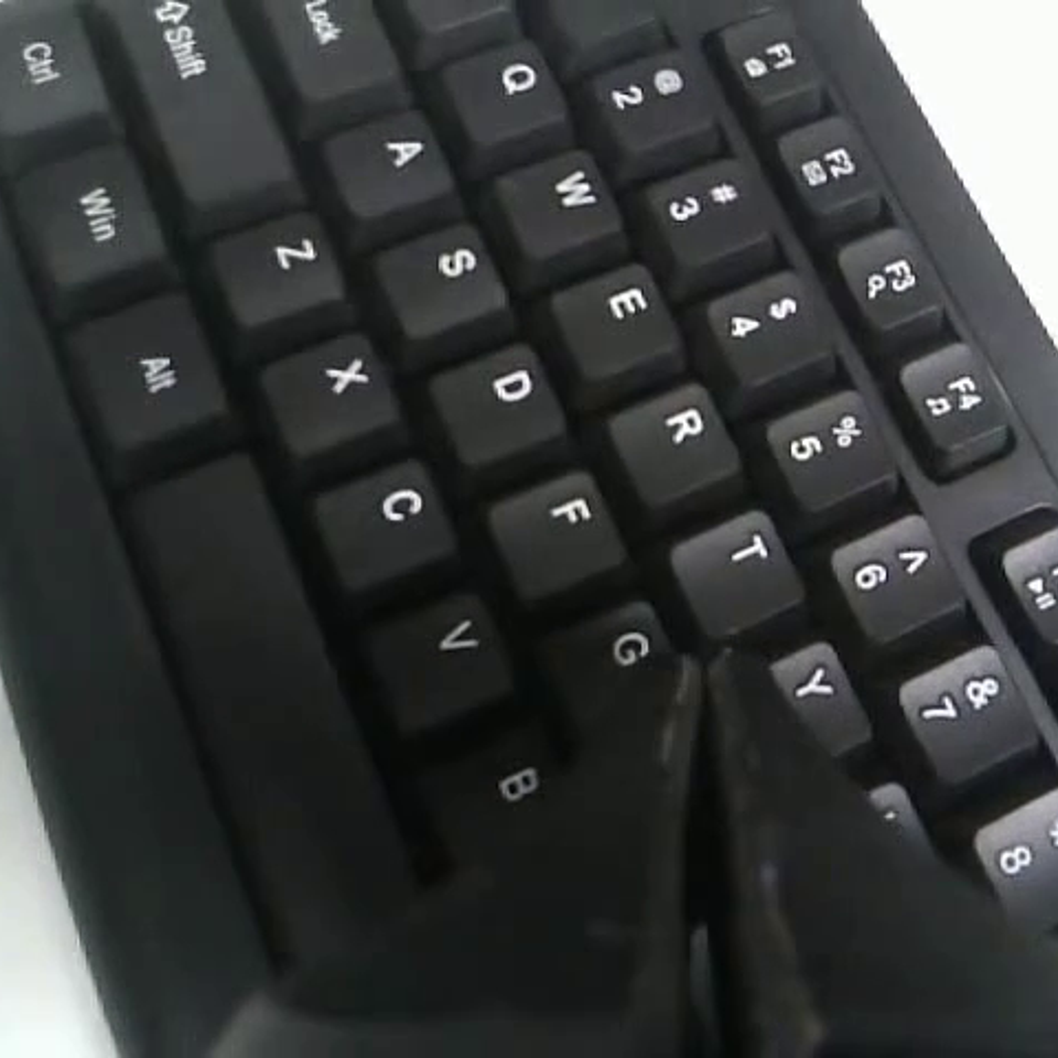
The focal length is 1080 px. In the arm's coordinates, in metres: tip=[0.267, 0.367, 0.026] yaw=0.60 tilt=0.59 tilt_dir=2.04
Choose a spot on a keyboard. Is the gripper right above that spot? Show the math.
Keyboard: at (472, 358)
Going straight down, the gripper lands at: (691, 786)
Error right in the image ≈ -0.030 m
Error up in the image ≈ 0.054 m
Image right, in the arm's axes = (cos(yaw), sin(yaw)) = (cos(0.60), sin(0.60)) = (0.825, 0.565)
Image up, in the arm's axes = (-sin(yaw), cos(yaw)) = (-0.565, 0.825)
Move = error right × image right + error up × image up = -0.030 × (0.825, 0.565) + 0.054 × (-0.565, 0.825) = (-0.055, 0.028) m
Target = tip + move = (0.267, 0.367) + (-0.055, 0.028) = (0.212, 0.395) m
Length of the move = √((-0.055)² + 0.028²) = 0.062 m
Lined up (within 0.02 m)? 0.062 ≥ 0.02, so no
